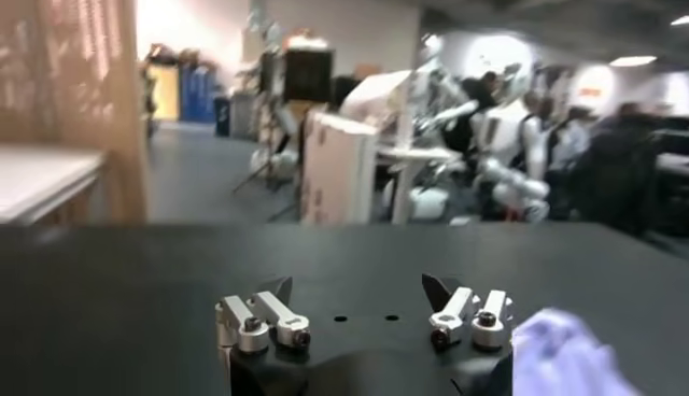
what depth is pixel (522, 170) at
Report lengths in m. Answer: 2.018 m
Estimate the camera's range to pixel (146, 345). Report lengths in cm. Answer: 31.4 cm
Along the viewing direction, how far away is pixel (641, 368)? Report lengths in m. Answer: 0.359 m
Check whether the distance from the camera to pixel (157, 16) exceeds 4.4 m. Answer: yes
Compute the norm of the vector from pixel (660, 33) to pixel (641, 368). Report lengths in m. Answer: 6.301 m
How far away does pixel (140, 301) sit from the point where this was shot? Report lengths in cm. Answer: 37.1 cm
